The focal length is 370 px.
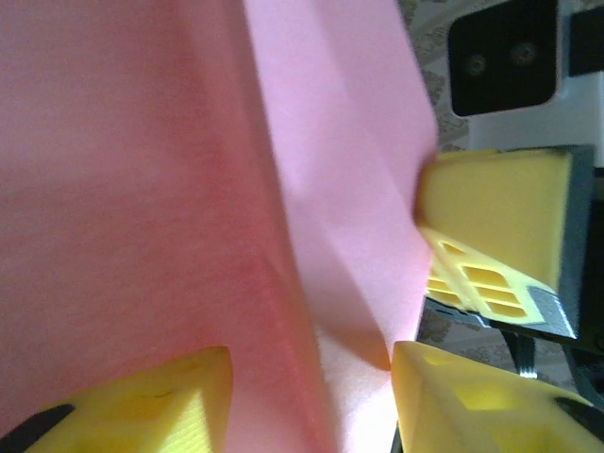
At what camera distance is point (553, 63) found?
13.5 cm

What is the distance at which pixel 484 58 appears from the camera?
0.15 m

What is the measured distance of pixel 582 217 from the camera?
9.3cm

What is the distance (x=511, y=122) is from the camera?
14.9 centimetres

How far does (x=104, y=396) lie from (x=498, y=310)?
0.11 metres

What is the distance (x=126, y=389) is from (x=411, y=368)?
0.190 feet

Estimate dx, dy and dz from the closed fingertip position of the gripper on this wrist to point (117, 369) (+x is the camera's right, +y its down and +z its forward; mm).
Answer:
(-52, 4, 3)

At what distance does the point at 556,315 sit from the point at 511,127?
86 mm

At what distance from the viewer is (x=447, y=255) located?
0.09m

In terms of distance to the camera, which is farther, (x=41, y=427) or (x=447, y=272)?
(x=447, y=272)

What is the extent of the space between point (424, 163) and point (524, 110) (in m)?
0.08

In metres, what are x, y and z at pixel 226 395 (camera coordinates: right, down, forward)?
(-0.019, 0.041, 0.089)

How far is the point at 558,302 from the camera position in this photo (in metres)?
0.09

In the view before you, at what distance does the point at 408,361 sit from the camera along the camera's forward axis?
0.265 ft

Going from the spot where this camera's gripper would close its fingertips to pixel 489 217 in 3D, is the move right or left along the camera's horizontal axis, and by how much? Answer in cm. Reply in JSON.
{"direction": "right", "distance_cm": 4.1}

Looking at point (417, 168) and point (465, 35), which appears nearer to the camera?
point (417, 168)

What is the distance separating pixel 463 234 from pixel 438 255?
14 mm

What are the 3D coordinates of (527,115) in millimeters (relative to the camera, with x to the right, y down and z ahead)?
(88, -44, 145)

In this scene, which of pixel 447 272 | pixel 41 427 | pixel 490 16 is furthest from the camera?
pixel 490 16

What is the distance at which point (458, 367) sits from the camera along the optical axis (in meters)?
0.07

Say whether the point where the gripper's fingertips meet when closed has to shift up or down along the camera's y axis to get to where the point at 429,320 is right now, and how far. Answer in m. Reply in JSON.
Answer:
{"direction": "down", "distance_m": 0.146}

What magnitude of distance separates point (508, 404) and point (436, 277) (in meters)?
0.05

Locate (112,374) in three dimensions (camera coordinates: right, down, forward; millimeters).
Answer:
(-51, 39, 97)

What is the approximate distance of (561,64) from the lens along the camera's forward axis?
13.4cm

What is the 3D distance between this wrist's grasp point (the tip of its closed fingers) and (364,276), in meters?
0.03

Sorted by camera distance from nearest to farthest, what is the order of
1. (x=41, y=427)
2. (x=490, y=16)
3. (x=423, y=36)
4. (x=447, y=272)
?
(x=41, y=427)
(x=447, y=272)
(x=490, y=16)
(x=423, y=36)

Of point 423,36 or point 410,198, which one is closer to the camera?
point 410,198
